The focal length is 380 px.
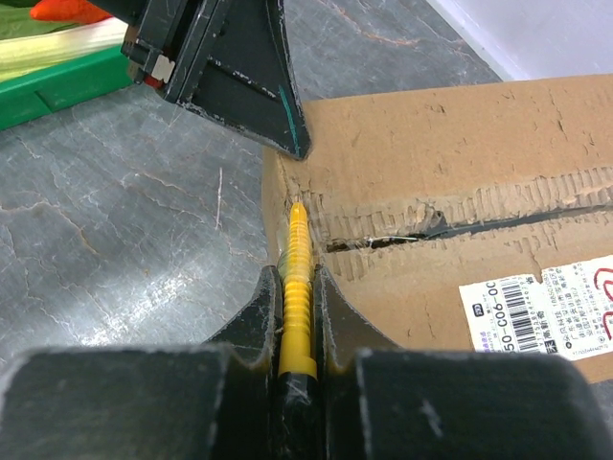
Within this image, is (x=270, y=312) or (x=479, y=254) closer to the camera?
(x=270, y=312)

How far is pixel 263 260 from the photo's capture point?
382 mm

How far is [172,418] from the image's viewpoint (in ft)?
0.101

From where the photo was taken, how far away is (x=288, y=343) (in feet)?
0.312

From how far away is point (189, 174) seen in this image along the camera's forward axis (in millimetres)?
397

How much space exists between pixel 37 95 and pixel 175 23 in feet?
0.966

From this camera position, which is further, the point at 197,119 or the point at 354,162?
the point at 197,119

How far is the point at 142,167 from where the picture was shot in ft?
1.288

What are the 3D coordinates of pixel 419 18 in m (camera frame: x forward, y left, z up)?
(0.496, -0.153, 0.283)

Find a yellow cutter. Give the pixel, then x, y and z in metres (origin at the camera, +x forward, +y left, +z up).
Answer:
[297,287], at (0.119, 0.002, -0.018)

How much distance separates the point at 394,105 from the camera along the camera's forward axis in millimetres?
234

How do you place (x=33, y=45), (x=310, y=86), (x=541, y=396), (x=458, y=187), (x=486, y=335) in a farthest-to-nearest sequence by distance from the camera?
(x=310, y=86)
(x=33, y=45)
(x=458, y=187)
(x=486, y=335)
(x=541, y=396)

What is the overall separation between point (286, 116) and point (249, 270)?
21.0cm

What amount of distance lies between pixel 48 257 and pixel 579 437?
0.423 metres

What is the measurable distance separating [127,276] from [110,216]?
0.065 metres

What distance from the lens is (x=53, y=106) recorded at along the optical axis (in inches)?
15.14

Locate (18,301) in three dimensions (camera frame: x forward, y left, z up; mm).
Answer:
(342, 265, -66)

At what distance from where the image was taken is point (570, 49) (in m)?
0.433
